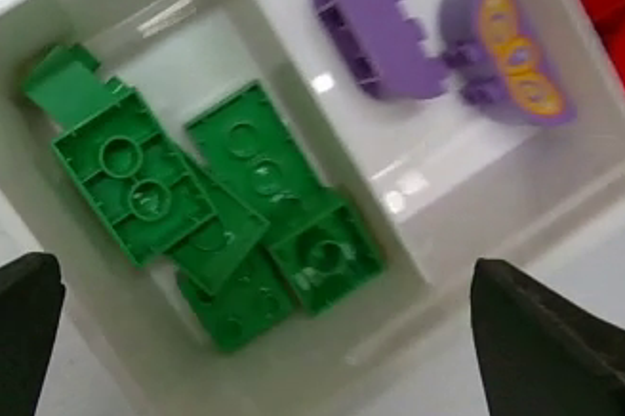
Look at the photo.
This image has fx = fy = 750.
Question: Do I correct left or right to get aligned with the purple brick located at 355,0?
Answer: Right

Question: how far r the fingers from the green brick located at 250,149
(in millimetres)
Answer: Approximately 125 millimetres

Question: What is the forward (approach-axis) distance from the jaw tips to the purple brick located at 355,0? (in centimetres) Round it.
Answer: Approximately 13 centimetres

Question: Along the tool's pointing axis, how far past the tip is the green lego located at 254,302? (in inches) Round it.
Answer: Approximately 2 inches

